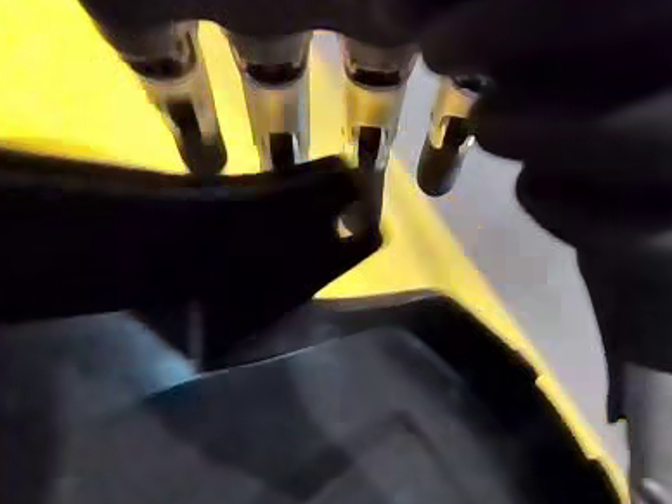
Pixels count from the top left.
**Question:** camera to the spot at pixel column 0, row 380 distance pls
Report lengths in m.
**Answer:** The spot at pixel column 0, row 380 sits about 0.097 m away.

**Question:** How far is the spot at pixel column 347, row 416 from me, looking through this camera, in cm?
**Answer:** 13.5 cm.

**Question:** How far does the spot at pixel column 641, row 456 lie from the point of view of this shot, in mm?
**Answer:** 77 mm from the camera.

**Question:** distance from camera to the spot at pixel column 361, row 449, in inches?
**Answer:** I'd say 5.1 in.

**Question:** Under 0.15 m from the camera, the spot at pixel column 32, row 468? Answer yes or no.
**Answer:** Yes.

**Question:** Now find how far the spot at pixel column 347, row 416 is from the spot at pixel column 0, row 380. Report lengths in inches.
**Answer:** ~3.0 in

